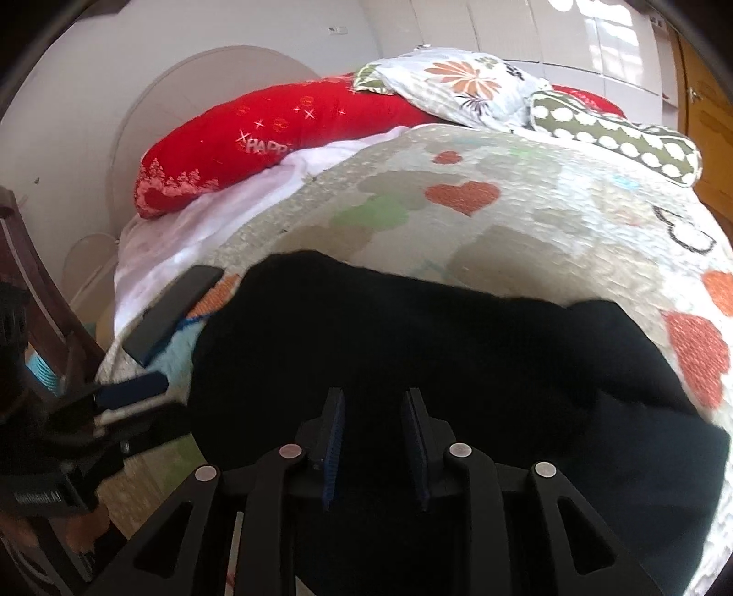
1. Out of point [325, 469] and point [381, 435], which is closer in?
Point [325, 469].
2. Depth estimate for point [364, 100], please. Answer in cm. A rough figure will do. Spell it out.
Fifty-four centimetres.
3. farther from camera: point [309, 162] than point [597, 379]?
Yes.
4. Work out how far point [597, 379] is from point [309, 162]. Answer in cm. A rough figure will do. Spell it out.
Sixty-seven centimetres.
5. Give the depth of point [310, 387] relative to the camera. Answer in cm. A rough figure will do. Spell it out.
Fifteen centimetres.
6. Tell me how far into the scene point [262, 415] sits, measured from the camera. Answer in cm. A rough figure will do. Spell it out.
Fourteen centimetres.
